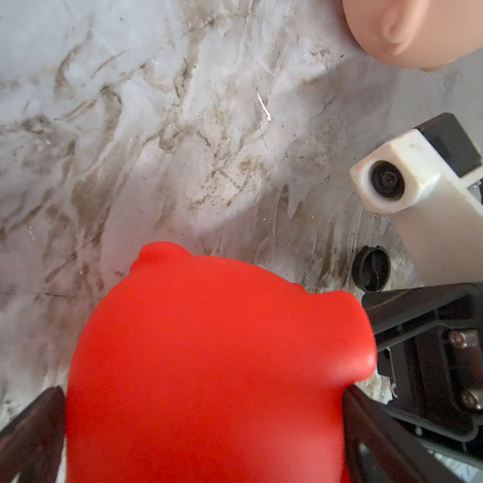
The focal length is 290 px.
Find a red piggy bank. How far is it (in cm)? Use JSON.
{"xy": [218, 360], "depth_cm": 8.1}
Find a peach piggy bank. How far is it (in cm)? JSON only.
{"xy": [419, 18], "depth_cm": 13.9}
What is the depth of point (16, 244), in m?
0.130
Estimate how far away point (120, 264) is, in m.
0.149
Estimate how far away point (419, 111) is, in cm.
23.4
